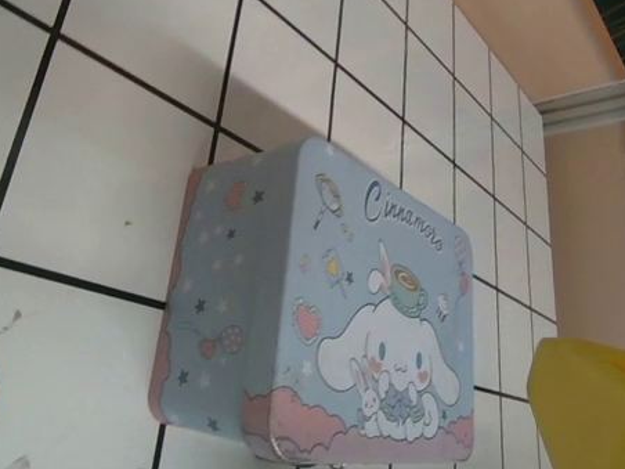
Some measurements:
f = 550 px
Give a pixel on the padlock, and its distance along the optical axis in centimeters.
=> I can't find the padlock in this picture.
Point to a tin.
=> x=325, y=311
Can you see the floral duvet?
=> No.
